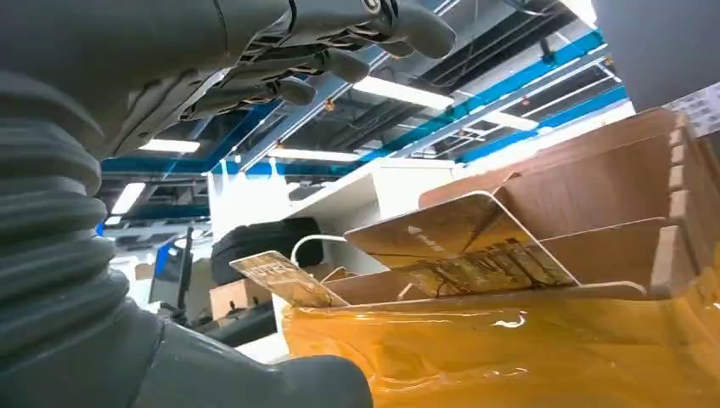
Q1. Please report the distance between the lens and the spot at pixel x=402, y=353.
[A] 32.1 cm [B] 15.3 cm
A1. B

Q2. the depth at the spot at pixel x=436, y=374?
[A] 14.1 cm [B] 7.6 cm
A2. A

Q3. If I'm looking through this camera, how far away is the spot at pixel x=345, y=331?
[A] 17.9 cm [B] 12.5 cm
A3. A

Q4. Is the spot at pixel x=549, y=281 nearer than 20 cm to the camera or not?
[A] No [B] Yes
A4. B

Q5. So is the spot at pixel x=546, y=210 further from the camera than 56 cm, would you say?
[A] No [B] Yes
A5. A

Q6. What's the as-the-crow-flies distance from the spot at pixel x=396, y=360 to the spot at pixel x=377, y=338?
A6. 1.2 cm

